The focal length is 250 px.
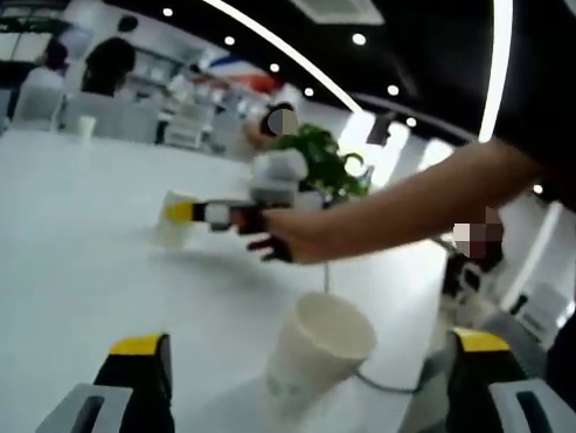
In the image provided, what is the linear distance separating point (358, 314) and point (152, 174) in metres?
0.653

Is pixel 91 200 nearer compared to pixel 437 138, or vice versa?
pixel 91 200

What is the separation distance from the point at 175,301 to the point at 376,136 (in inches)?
91.97

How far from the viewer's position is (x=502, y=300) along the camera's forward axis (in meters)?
3.310

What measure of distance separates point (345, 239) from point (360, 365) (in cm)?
16.7

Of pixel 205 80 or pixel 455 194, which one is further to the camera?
pixel 205 80

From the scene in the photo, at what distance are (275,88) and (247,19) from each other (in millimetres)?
2655

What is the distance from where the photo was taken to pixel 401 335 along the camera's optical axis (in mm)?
377

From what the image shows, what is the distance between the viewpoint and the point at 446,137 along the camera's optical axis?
14.301 feet

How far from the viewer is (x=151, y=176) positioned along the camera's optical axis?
61.5 cm

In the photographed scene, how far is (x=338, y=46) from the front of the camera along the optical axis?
325.4 cm

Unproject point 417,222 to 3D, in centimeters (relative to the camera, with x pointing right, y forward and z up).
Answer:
(14.6, 25.5, -0.6)

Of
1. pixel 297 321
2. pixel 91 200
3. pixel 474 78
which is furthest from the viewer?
pixel 474 78

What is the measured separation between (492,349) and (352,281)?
0.468 meters

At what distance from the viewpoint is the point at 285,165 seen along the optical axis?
0.317 meters

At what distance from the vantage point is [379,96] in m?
4.487

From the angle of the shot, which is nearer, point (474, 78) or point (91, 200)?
point (91, 200)

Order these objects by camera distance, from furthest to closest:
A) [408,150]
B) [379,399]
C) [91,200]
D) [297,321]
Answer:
1. [408,150]
2. [91,200]
3. [379,399]
4. [297,321]

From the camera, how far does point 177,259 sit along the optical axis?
34.3 cm

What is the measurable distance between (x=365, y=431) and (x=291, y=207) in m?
0.293

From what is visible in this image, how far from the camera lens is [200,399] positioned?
0.535 ft

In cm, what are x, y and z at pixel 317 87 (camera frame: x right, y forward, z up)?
(67.9, 555.3, 320.6)

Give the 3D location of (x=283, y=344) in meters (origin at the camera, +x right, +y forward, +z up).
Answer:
(-0.004, 0.161, -0.091)
